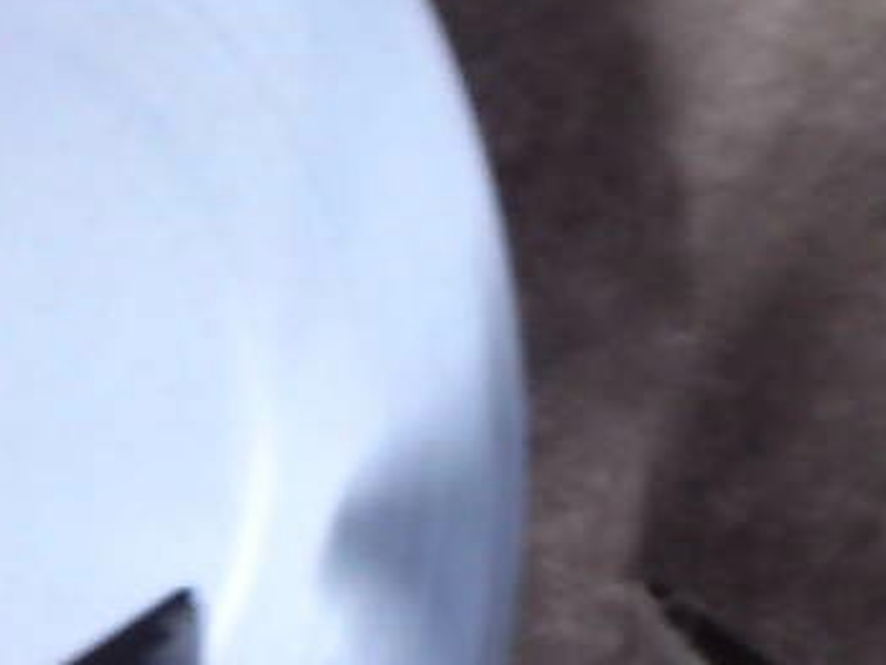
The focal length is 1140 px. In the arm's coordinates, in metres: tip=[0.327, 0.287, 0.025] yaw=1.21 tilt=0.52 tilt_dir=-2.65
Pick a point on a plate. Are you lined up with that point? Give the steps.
Plate: at (59, 284)
Where the gripper would land: (439, 617)
Offset right in the picture ≈ -0.060 m
Offset up in the picture ≈ 0.040 m
Picture right, in the arm's axes = (cos(yaw), sin(yaw)) = (cos(1.21), sin(1.21)) = (0.353, 0.936)
Picture up, in the arm's axes = (-sin(yaw), cos(yaw)) = (-0.936, 0.353)
Move = offset right * picture right + offset up * picture up = -0.060 * (0.353, 0.936) + 0.040 * (-0.936, 0.353) = (-0.059, -0.042) m
New position = tip + move = (0.327, 0.287) + (-0.059, -0.042) = (0.268, 0.245) m
Distance to move = sqrt((-0.059)^2 + (-0.042)^2) = 0.072 m
Lined up (within 0.02 m)? 0.072 >= 0.02, so no
